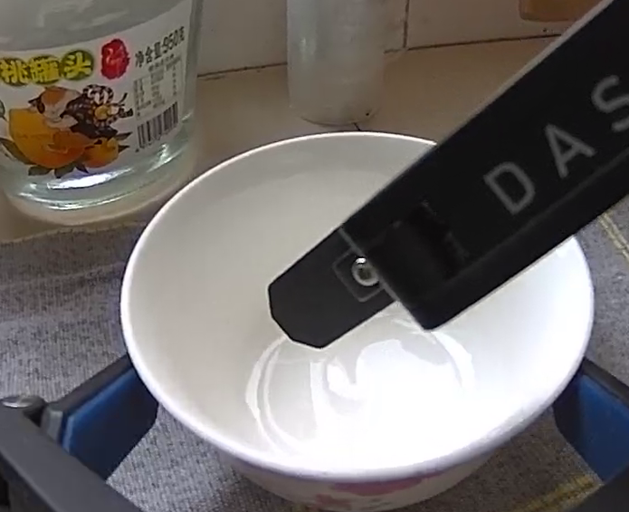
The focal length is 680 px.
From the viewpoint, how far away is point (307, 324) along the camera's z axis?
125 millimetres

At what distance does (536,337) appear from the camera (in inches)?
5.99

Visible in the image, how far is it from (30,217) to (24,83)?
6.9 centimetres

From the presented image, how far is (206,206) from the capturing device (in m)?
0.178

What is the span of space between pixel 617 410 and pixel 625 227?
0.166m

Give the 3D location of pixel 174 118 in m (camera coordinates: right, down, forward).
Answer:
(-0.056, -0.054, 0.262)

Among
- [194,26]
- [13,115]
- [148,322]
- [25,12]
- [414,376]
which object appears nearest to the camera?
[148,322]

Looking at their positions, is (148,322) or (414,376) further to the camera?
(414,376)

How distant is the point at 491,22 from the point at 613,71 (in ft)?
1.137

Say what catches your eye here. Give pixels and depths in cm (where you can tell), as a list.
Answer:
- glass jar (66, 64)
- white bowl (204, 300): 17.0 cm
- grey mat (22, 300): 22.7 cm

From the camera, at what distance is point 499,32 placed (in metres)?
0.385

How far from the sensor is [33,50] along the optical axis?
0.668ft

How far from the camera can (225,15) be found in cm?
33.4

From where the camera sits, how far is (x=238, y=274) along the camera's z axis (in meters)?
0.180

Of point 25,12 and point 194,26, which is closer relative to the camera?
point 25,12

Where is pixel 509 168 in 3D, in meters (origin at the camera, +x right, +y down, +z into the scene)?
(0.022, -0.010, 0.073)

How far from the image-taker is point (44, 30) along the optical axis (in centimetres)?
20.3

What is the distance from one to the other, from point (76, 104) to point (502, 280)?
18.8 centimetres
